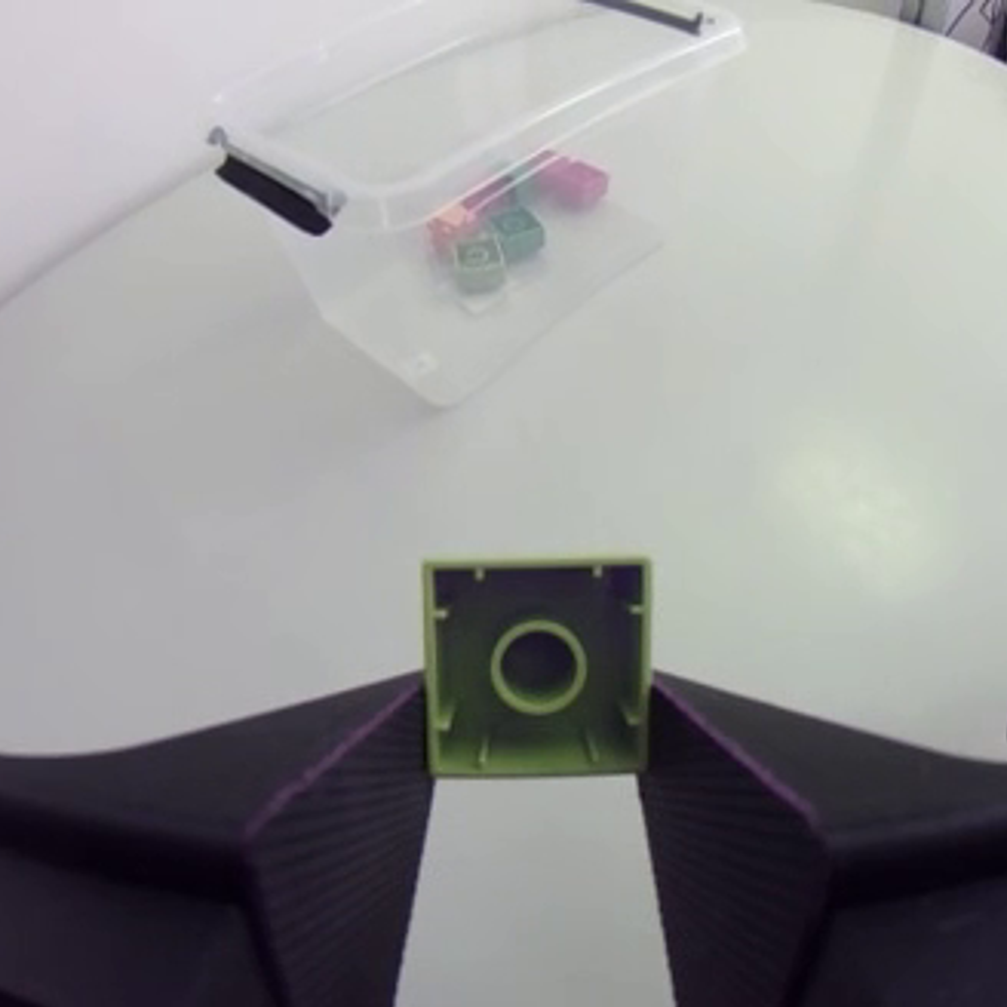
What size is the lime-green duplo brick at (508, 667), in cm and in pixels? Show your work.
Physical size ≈ 3.3 cm
Opposite edges: (425, 667), (649, 667)
Size in pixels = 649 - 425 = 224 px
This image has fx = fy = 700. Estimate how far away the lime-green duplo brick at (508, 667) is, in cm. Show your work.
Distance from the camera = focal length × physical size / size in pixels = 700 × 3.3 / 224 = 10.3 cm
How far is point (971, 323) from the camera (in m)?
0.444
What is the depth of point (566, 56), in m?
0.442
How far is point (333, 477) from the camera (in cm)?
39.5
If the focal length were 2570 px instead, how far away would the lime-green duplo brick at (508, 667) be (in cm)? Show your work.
Distance from the camera = focal length × physical size / size in pixels = 2570 × 3.3 / 224 = 37.9 cm
